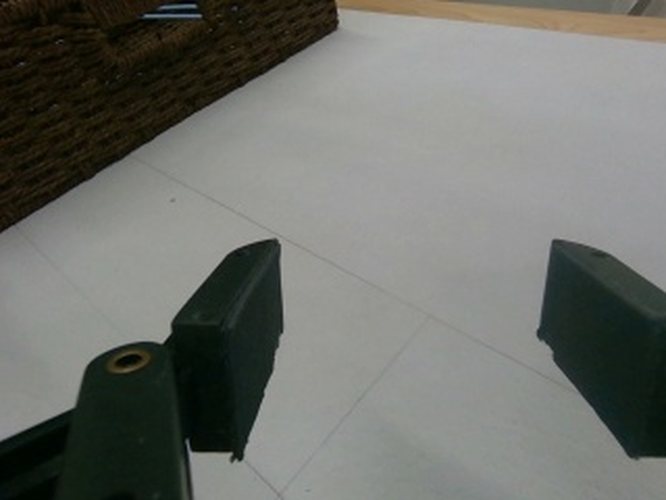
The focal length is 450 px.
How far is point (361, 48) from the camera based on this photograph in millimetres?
419

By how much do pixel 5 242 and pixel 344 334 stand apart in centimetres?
25.2

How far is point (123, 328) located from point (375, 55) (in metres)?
0.307

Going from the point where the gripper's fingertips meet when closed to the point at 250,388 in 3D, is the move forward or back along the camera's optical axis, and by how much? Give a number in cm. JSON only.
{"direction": "back", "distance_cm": 3.0}

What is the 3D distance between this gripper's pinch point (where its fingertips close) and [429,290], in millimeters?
100

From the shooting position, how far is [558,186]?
9.26 inches

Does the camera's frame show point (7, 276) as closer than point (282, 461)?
No

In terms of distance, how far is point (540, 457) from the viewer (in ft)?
0.480

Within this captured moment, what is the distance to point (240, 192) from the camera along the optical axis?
11.68 inches

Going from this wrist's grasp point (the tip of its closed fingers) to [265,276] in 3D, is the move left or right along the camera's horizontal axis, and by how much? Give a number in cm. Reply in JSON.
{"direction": "left", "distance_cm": 3.2}

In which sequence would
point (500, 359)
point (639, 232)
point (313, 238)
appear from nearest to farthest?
point (500, 359)
point (639, 232)
point (313, 238)

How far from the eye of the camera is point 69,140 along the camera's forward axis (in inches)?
13.19

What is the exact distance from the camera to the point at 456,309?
0.197 m

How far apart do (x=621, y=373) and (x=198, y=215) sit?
10.14 inches

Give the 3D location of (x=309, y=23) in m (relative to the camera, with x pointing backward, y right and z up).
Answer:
(-0.440, -0.022, 0.219)

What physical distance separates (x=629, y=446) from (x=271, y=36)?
0.427 m

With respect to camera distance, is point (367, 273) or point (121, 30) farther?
point (121, 30)

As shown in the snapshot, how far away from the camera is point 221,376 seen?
0.072 metres

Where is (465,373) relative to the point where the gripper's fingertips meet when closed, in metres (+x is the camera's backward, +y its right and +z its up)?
(-0.063, 0.034, -0.042)

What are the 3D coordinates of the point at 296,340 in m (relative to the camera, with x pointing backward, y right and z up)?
(-0.205, -0.016, -0.041)

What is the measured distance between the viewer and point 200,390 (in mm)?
73

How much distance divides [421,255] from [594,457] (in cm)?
11.3

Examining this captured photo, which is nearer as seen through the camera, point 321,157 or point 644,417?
point 644,417

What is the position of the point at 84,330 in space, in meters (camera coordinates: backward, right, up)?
(-0.241, -0.126, -0.041)

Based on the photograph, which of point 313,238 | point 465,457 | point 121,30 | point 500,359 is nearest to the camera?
point 465,457

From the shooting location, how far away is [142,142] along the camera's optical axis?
371 millimetres

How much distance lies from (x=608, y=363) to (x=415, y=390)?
10.6cm
